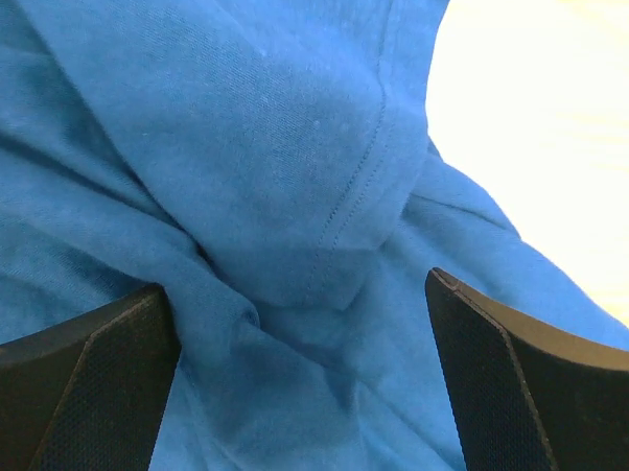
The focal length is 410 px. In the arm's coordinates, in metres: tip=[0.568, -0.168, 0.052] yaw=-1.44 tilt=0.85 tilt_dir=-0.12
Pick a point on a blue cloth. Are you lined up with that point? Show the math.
Blue cloth: at (207, 134)
Where the gripper would land, going straight down: (307, 276)
Offset right in the picture: about -0.034 m
Offset up in the picture: about 0.048 m
Picture right, in the arm's axes = (cos(yaw), sin(yaw)) = (cos(-1.44), sin(-1.44)) = (0.130, -0.991)
Picture up, in the arm's axes = (-sin(yaw), cos(yaw)) = (0.991, 0.130)
Move = offset right * picture right + offset up * picture up = -0.034 * (0.130, -0.991) + 0.048 * (0.991, 0.130) = (0.043, 0.040) m
Target = tip + move = (0.568, -0.168) + (0.043, 0.040) = (0.611, -0.128) m
Distance to move = sqrt(0.043^2 + 0.040^2) = 0.059 m
Lined up (within 0.02 m)? 0.059 >= 0.02, so no
